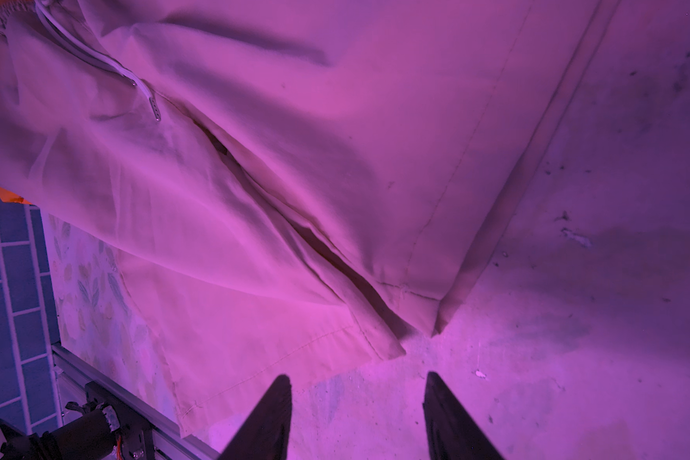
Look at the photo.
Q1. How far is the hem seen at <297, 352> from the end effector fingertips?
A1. 11.7cm

